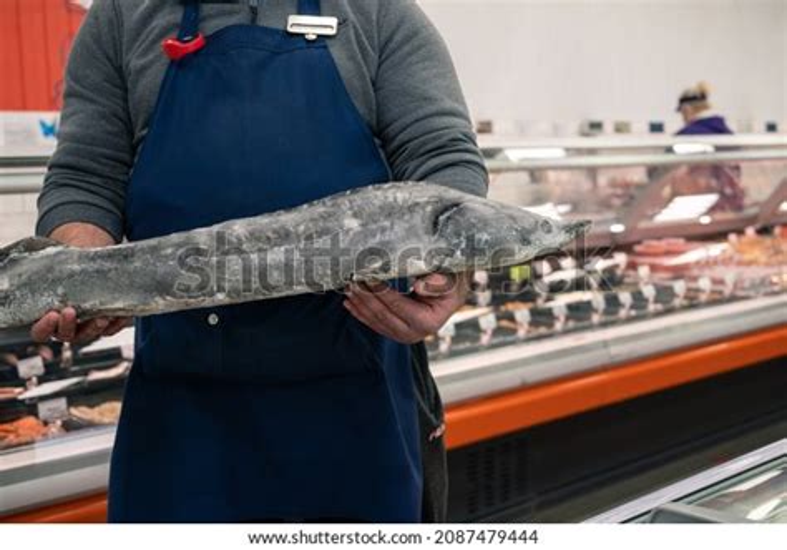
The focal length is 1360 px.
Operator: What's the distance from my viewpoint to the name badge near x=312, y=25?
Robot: 191 cm
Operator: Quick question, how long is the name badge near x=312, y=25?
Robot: 7 cm
